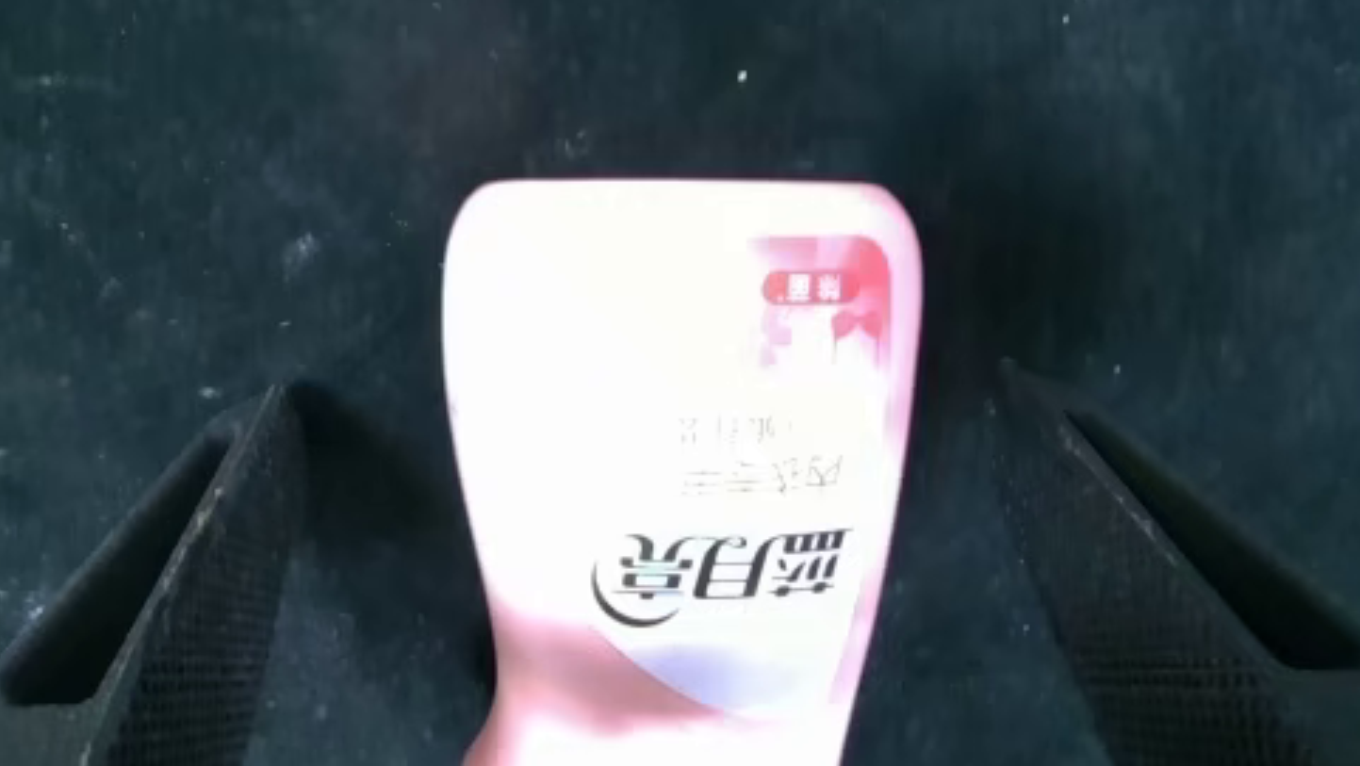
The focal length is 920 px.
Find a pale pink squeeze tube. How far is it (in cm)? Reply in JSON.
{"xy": [685, 315], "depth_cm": 9.0}
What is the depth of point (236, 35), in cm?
10.3
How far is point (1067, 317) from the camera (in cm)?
11.7
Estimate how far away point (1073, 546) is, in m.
0.10
